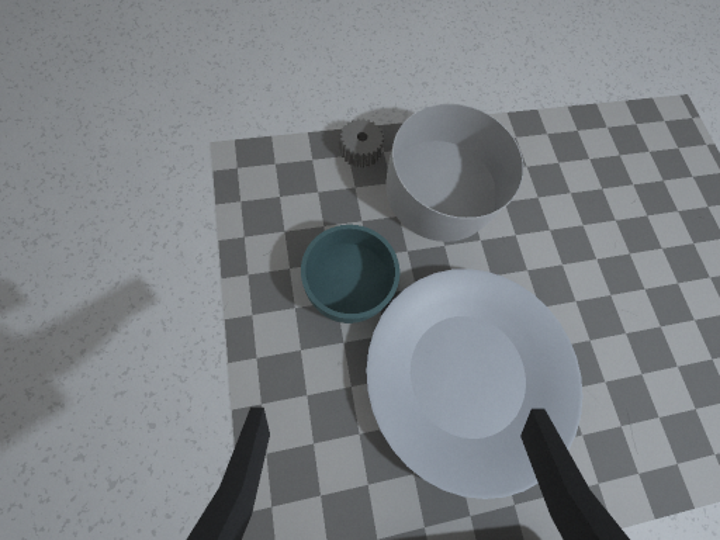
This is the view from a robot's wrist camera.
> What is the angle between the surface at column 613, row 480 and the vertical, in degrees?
90 deg
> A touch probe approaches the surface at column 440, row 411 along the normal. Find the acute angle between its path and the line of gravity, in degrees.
0 deg
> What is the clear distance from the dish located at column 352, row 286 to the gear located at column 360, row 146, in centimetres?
8 cm
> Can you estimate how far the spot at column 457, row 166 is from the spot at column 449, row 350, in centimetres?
18 cm
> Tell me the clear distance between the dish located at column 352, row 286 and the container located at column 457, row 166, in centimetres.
3 cm
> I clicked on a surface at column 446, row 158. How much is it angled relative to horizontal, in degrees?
0 deg
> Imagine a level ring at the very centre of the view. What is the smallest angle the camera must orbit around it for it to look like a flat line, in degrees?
71 deg
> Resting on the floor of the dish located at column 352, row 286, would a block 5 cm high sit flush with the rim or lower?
nope
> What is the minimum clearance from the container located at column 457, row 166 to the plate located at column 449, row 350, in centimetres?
3 cm
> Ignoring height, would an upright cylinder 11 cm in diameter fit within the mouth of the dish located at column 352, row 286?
nope
